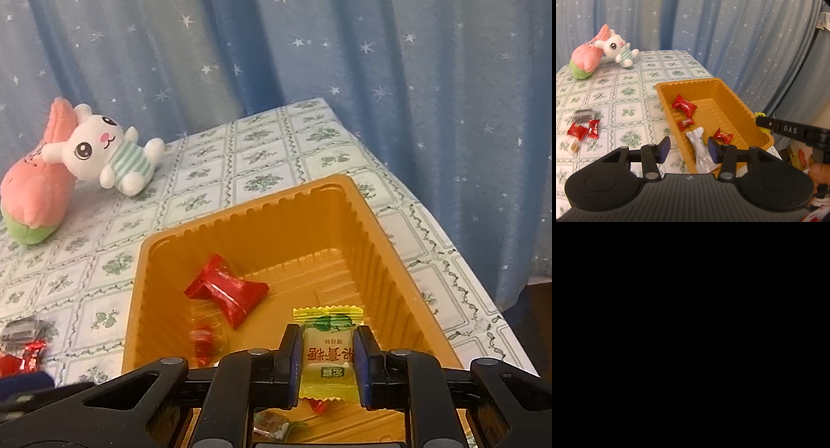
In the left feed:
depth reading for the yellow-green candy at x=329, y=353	13.1 centimeters.
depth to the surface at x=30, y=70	81.8 centimeters.
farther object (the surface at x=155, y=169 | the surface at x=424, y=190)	The surface at x=424, y=190.
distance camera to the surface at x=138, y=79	81.4 centimeters.
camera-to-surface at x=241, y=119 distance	76.3 centimeters.
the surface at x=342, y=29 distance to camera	70.1 centimeters.
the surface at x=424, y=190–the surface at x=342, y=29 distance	42.1 centimeters.
